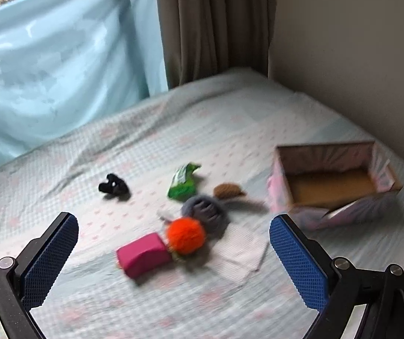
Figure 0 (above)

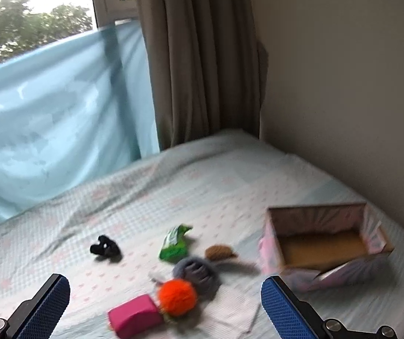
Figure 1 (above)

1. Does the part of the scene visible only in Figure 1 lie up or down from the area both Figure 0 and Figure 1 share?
Up
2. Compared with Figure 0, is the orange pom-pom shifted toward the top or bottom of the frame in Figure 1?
Bottom
